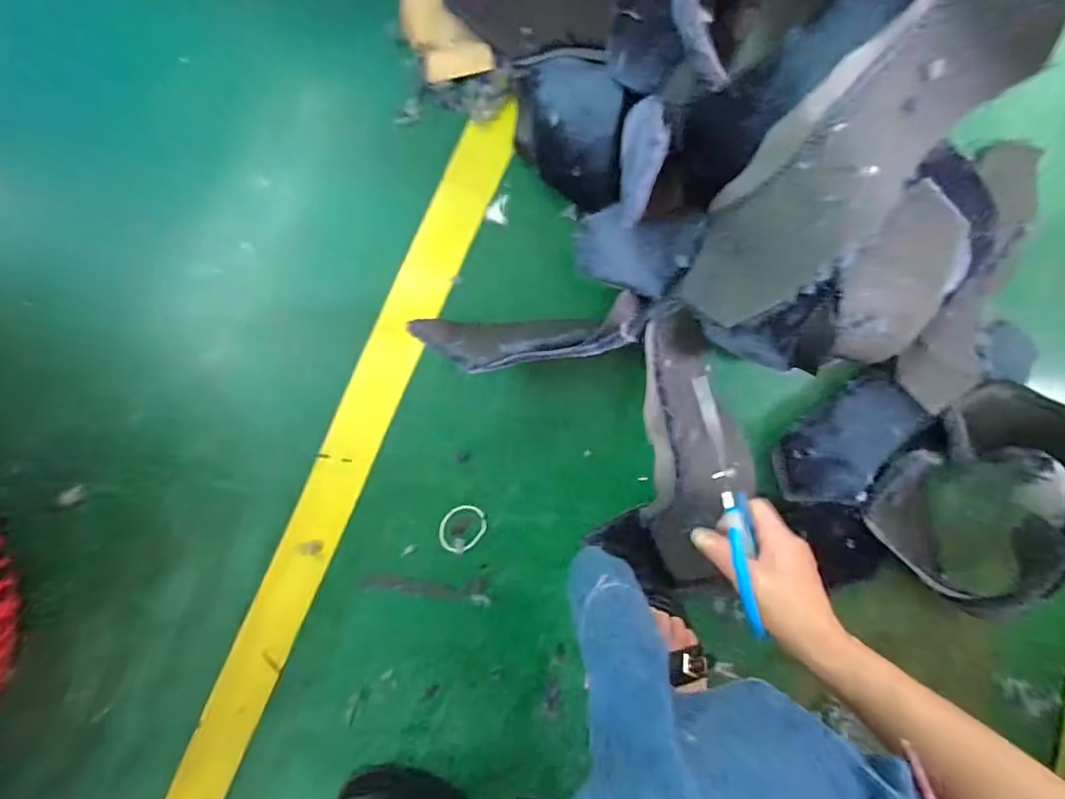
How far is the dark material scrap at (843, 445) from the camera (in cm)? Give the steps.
Endpoints: (898, 385), (786, 501)
Actual size: about 16.8 cm
Apparent size = sqrt((898 - 786)^2 + (501 - 385)^2) = 161 px
Focal length: about 490 px
Distance from the camera = focal length * actual size / apparent size = 490 * 16.8 / 161 = 51.1 cm
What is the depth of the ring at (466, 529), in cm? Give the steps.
Endpoints: (462, 504), (462, 554)
Actual size: about 4.9 cm
Apparent size = 554 - 504 = 50 px
Distance from the camera = focal length * actual size / apparent size = 490 * 4.9 / 50 = 48.0 cm
